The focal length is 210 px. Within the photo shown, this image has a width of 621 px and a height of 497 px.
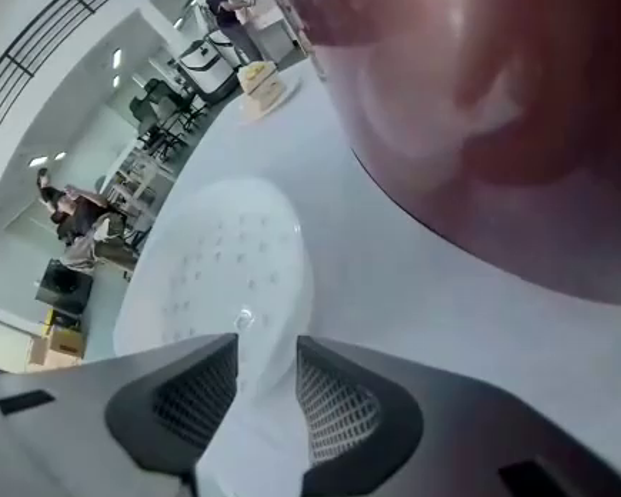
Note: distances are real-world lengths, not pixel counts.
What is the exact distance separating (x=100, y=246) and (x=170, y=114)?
2.438 metres

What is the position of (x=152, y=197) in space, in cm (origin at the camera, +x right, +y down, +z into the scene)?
(-235.9, -75.1, 262.9)

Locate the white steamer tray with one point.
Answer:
[220, 260]

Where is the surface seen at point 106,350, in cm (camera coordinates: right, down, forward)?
(-208.3, 115.4, 155.1)

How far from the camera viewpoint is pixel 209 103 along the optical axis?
3.111m

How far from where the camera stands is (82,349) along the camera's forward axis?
178.3 centimetres

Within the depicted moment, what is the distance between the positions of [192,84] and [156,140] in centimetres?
124.2

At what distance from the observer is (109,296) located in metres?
2.028

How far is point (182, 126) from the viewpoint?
10.496ft

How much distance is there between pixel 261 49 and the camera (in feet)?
7.976

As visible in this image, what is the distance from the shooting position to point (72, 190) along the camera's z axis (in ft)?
4.060

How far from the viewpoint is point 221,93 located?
294.4 centimetres

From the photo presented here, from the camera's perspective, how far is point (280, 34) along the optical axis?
2494 mm
